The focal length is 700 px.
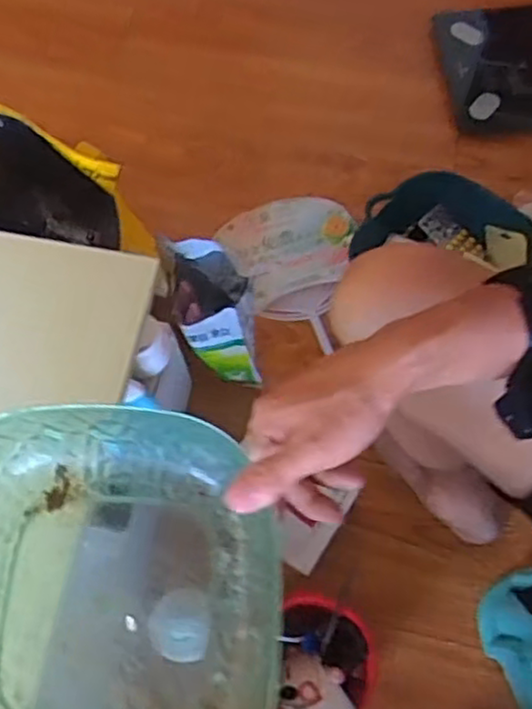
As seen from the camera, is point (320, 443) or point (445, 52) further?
point (445, 52)

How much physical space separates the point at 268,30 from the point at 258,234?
0.42 m

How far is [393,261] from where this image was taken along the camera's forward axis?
55.1cm

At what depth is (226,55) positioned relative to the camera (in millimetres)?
1180

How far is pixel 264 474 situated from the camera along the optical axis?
0.40m

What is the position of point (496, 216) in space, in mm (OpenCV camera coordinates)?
(335, -201, 1020)

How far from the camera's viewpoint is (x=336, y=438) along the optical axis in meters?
0.41

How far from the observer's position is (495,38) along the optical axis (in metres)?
1.16

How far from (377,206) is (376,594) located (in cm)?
50.9

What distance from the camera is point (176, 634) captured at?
455mm

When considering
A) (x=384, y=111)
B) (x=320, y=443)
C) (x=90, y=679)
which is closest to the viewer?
(x=320, y=443)

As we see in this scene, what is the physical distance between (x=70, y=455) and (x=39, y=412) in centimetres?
5.2

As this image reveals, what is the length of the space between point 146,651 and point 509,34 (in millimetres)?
1129

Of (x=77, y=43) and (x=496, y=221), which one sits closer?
(x=496, y=221)

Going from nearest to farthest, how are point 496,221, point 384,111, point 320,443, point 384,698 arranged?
point 320,443 → point 384,698 → point 496,221 → point 384,111

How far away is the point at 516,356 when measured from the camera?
0.44 meters

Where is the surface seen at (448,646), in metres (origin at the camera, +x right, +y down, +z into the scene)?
(0.220, 0.351, 0.879)

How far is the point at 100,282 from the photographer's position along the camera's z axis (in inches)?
24.76

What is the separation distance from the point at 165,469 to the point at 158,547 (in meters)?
0.05

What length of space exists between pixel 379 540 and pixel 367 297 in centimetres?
46.4

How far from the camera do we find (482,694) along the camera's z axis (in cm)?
86.0

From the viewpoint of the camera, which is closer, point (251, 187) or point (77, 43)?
point (251, 187)

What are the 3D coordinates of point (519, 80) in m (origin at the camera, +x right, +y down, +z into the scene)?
(0.420, -0.455, 1.151)
